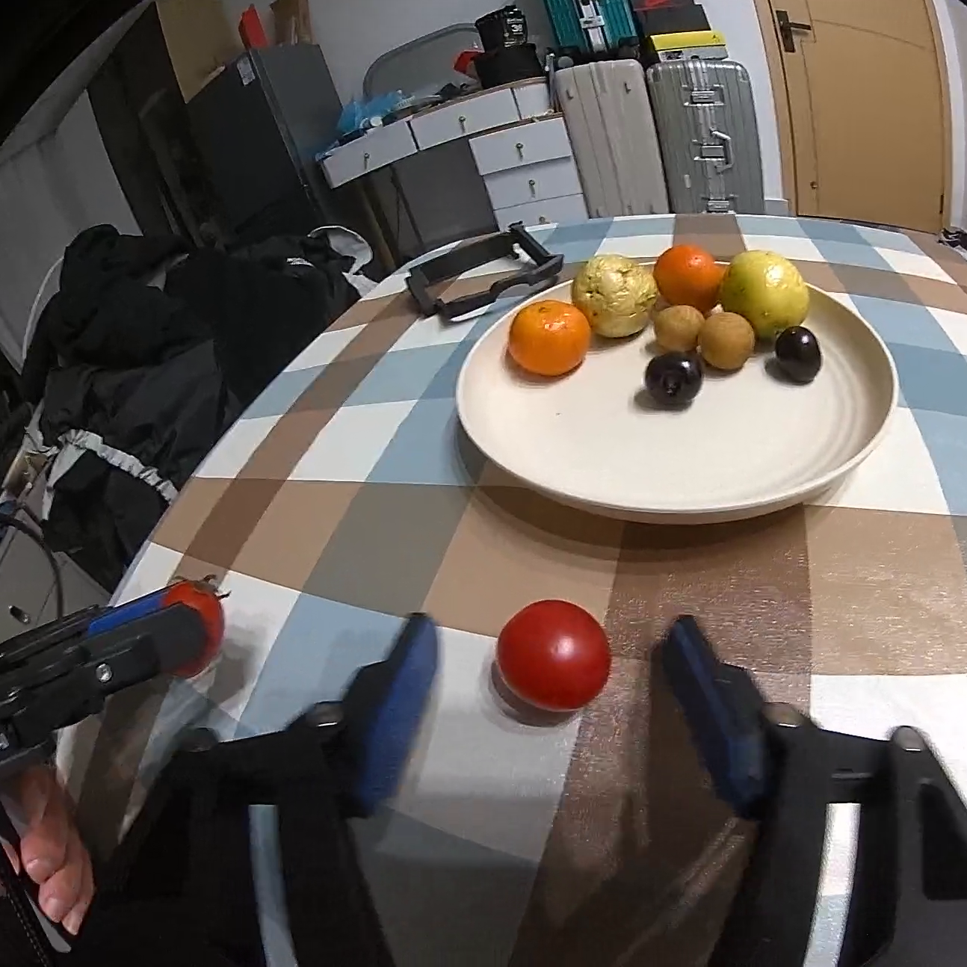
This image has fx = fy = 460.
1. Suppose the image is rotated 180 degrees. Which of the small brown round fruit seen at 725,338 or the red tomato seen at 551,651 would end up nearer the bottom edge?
the small brown round fruit
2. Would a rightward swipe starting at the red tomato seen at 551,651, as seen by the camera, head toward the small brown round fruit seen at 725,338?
yes
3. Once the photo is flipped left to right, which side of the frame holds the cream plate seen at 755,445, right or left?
left
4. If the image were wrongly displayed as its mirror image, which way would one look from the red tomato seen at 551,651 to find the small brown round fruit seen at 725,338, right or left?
left
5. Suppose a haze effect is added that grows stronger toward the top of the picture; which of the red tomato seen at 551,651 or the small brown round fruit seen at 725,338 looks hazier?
the small brown round fruit
